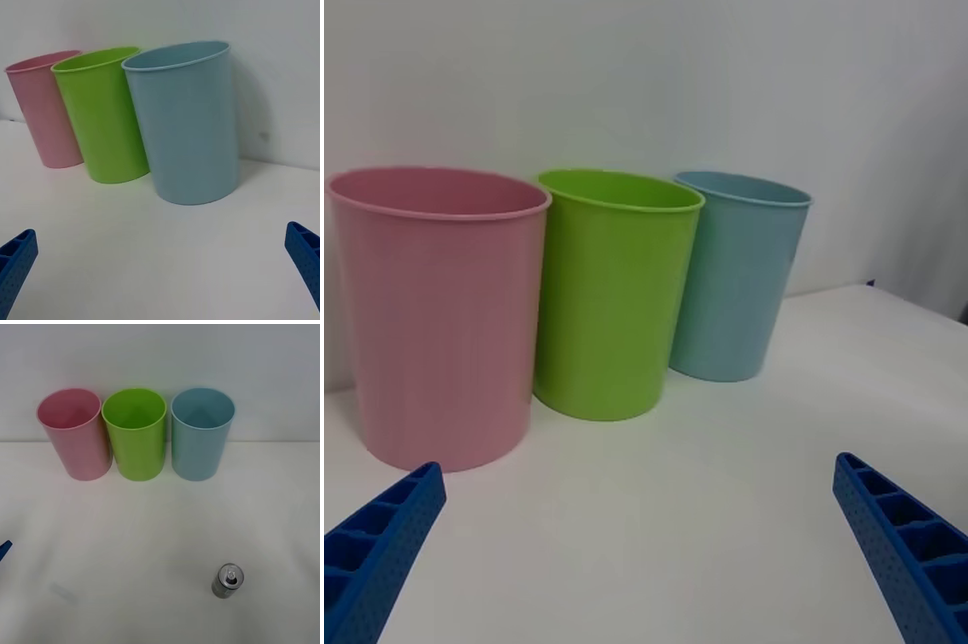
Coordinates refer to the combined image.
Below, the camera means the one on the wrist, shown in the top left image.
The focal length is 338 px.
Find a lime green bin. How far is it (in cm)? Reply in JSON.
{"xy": [104, 113], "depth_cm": 57.4}
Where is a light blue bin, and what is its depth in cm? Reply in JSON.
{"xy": [186, 119], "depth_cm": 46.4}
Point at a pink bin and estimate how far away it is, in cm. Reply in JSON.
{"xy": [44, 108], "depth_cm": 67.5}
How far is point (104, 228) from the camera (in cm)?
51.5
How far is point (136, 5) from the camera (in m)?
0.618
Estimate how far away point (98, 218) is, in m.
0.540
